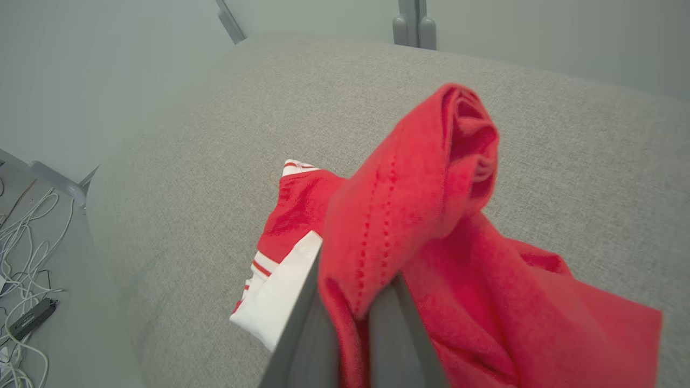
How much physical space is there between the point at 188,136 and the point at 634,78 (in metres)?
0.703

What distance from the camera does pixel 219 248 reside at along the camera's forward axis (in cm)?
24.0

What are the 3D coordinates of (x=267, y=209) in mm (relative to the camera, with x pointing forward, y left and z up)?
(242, 71, -15)

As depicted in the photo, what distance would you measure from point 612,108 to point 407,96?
0.169m

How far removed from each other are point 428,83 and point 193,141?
299 millimetres

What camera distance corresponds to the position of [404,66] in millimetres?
309

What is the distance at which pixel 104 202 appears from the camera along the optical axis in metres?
0.374

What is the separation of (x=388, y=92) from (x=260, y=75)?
0.720 ft

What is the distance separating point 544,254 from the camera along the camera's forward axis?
0.142 meters

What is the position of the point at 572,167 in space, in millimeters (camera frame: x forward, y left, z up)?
(182, -159, 18)

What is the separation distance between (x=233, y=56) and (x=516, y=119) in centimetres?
47.7

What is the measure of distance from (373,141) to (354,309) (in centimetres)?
19.9

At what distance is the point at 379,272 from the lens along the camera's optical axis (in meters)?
0.064

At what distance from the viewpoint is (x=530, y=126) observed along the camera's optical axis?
0.695 ft

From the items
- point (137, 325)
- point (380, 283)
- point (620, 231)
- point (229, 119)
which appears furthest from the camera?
point (229, 119)

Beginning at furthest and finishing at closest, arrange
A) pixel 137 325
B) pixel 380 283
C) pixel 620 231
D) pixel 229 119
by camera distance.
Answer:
1. pixel 229 119
2. pixel 137 325
3. pixel 620 231
4. pixel 380 283

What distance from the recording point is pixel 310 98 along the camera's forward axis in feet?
1.046

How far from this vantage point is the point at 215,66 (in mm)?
480

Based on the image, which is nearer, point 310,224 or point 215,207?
point 310,224

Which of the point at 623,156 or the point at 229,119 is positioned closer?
the point at 623,156

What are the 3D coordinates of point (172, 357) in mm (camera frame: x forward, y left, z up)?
(215, 143, -136)

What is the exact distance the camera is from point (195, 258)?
0.807 ft
